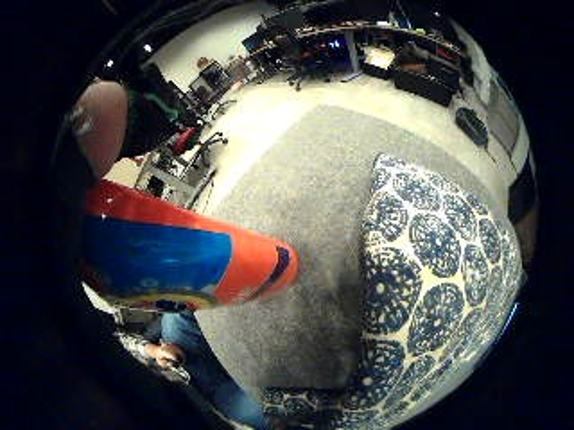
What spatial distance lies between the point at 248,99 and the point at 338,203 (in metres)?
3.098

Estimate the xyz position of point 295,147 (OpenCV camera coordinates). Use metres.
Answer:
(0.006, -0.094, 0.203)

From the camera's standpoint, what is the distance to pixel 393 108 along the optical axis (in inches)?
30.54

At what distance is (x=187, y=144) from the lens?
50.70 inches

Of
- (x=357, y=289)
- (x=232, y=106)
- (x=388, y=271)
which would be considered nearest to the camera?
(x=388, y=271)

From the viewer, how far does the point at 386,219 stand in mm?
69

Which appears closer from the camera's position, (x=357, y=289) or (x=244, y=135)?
(x=357, y=289)

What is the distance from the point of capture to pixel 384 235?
0.209ft

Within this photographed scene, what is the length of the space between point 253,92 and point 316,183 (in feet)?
11.031

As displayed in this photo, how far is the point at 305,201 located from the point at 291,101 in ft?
5.977

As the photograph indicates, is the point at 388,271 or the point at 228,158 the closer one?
the point at 388,271

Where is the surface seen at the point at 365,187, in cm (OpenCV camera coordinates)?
(8.1, -2.2, 13.7)

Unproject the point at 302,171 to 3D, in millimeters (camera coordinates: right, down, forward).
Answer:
(15, -49, 180)

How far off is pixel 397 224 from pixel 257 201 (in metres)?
0.168

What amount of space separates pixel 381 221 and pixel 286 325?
13.9 cm

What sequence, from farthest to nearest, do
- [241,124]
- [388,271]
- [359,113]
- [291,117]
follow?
[241,124] → [291,117] → [359,113] → [388,271]

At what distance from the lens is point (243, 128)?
1.615 meters

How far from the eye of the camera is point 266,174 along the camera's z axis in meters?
0.205

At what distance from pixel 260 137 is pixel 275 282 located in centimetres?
149.0

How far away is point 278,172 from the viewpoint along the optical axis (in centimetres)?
19.5

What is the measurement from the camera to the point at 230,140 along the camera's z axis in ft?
5.268

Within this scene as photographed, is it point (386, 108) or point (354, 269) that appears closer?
point (354, 269)

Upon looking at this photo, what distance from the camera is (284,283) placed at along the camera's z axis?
0.362 ft
